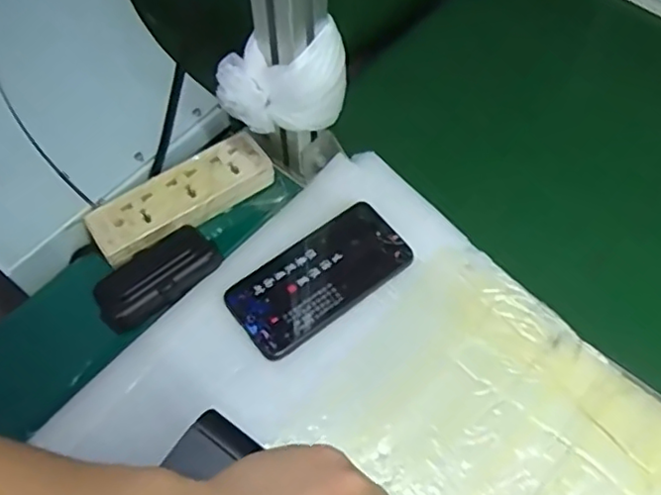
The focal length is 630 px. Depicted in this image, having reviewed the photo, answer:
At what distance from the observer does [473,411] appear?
1.608 ft

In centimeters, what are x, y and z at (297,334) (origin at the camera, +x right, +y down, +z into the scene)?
(-2.7, 7.1, 51.9)

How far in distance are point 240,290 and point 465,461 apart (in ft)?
0.736

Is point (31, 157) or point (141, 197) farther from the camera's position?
point (31, 157)

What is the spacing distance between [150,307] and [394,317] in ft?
0.676

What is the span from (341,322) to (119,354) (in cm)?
18.4

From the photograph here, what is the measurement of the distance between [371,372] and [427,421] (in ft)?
0.189

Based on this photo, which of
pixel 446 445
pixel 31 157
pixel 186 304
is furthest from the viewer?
pixel 31 157

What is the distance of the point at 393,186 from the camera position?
0.586m

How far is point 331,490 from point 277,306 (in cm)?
28.4

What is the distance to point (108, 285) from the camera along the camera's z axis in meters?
0.547

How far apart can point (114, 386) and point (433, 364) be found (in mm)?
255

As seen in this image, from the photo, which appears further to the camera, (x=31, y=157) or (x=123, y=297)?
(x=31, y=157)

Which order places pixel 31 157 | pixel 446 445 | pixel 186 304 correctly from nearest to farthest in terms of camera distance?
pixel 446 445, pixel 186 304, pixel 31 157

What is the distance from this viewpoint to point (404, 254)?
0.550 metres

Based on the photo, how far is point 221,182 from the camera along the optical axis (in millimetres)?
576

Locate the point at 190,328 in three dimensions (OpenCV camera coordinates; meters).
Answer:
(-0.116, 0.067, 0.528)

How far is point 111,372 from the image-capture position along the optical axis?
0.511 m

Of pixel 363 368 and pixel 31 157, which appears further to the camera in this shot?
pixel 31 157

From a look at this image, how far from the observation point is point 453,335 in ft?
1.710

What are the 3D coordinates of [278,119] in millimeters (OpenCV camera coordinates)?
(-41, -102, 504)

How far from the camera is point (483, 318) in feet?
1.738

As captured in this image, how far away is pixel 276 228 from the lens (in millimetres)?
571
